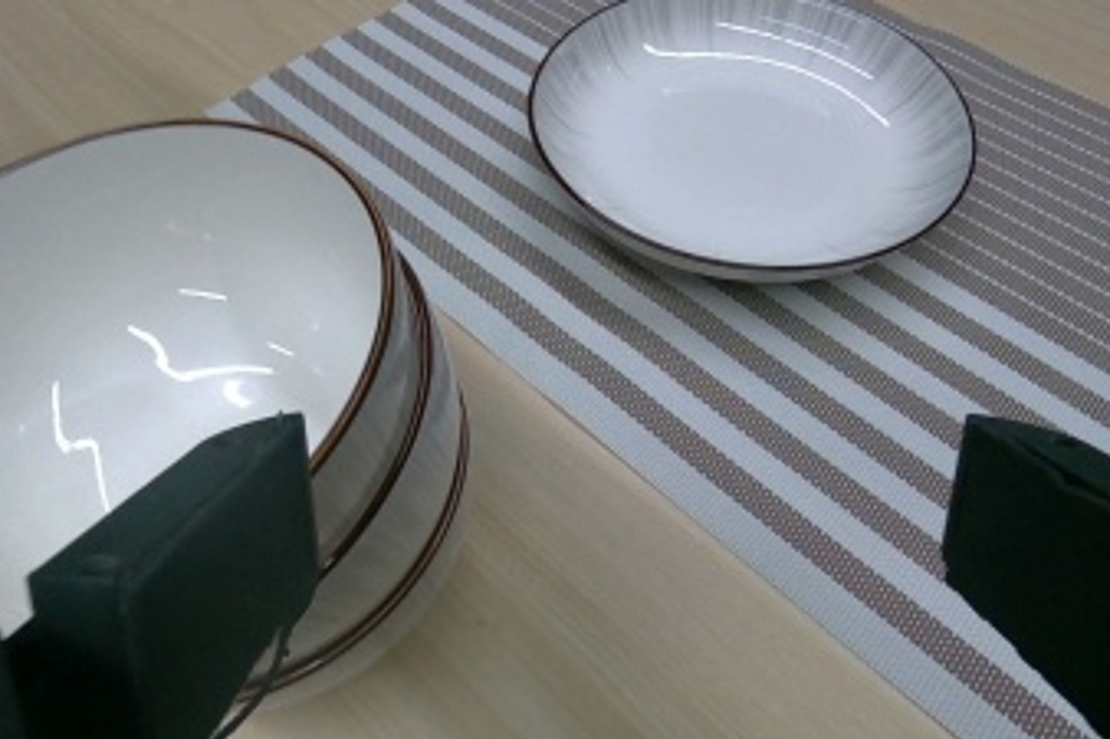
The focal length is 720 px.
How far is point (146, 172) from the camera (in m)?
0.161
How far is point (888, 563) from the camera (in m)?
0.227
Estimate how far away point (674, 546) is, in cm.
23.1
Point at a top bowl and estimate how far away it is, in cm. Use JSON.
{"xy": [753, 129], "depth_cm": 32.4}
